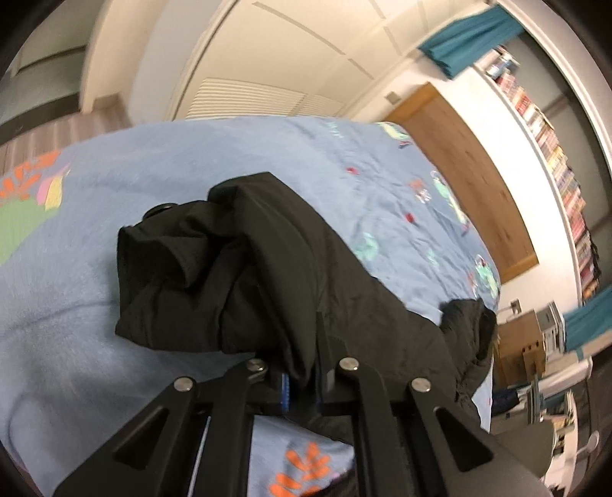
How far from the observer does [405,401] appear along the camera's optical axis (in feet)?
0.20

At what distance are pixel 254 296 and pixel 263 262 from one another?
16 millimetres

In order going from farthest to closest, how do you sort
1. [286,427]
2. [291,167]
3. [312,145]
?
[312,145] → [291,167] → [286,427]

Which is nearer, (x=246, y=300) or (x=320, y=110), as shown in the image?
(x=246, y=300)

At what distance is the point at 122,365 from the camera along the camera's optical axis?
116 mm

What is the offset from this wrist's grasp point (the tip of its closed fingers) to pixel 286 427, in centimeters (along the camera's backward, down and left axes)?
(-6.4, 13.8, 1.7)

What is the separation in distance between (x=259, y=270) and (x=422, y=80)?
6.036 ft

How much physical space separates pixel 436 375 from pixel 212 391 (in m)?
0.39

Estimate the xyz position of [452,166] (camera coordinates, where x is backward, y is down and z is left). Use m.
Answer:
(-1.277, -0.626, -1.016)

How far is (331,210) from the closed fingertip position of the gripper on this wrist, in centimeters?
23.7

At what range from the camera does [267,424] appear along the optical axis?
0.19m

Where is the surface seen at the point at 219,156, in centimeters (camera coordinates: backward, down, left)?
(-25.5, -12.4, 10.2)

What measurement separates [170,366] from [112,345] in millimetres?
48

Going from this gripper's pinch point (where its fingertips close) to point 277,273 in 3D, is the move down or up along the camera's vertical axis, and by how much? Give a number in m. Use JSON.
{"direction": "up", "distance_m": 0.029}

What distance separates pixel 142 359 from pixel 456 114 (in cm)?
182.0

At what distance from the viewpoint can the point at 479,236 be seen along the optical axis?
115.6 cm

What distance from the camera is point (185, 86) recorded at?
520 millimetres

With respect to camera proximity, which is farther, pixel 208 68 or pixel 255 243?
pixel 208 68

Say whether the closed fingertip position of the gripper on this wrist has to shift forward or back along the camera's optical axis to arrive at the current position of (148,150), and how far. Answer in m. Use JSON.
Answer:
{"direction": "forward", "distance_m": 0.079}

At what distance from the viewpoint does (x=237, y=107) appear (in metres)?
0.80

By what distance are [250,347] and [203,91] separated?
847mm

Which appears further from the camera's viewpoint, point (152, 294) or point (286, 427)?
point (286, 427)

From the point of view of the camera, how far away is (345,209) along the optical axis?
1.248ft

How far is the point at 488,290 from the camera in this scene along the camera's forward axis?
1.06 metres

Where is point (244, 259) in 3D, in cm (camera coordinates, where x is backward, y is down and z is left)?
(-9.9, 0.0, 2.5)

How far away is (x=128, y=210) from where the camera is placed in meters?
0.17

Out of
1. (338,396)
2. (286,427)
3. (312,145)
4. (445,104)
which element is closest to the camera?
(338,396)
